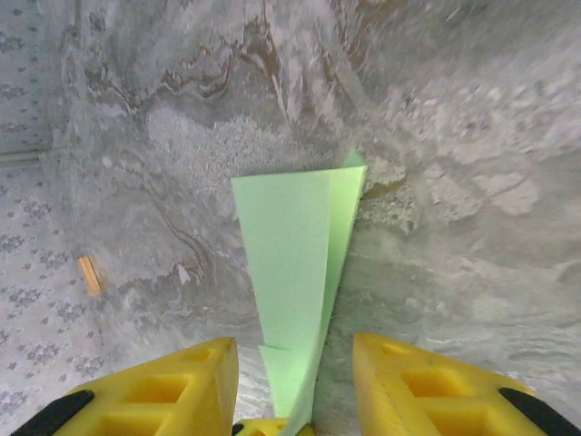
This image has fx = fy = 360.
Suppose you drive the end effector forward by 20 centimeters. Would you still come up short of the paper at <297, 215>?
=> no
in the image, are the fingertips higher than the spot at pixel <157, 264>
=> no
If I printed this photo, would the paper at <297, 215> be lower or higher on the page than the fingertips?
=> higher
